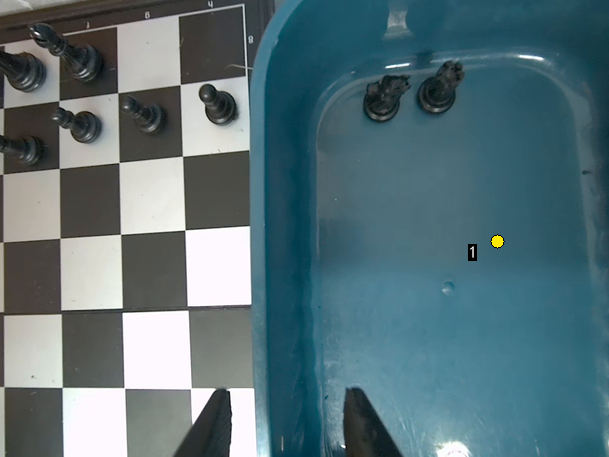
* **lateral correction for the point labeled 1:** Right.
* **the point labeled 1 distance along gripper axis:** 7.9 centimeters.
